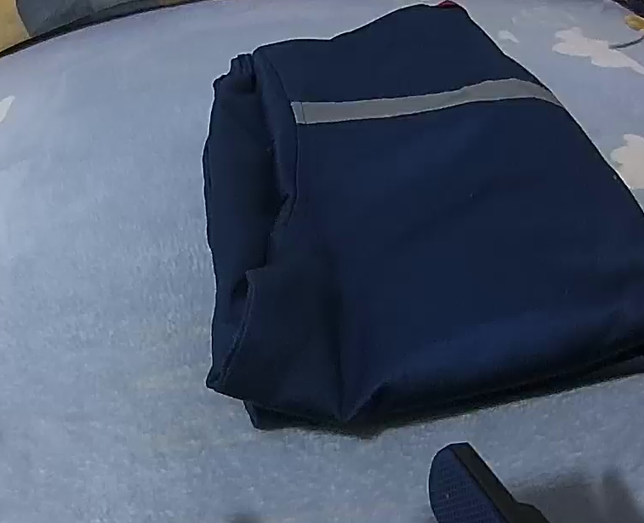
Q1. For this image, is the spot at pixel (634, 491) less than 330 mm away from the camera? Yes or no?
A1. Yes.

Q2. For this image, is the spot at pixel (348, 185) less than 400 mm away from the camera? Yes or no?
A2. Yes.

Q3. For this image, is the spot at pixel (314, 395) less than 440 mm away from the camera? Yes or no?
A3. Yes.

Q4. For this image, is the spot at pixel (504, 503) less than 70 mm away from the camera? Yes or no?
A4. No.

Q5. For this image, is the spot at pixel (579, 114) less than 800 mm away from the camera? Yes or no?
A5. Yes.

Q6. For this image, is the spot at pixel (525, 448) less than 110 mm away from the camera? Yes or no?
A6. No.

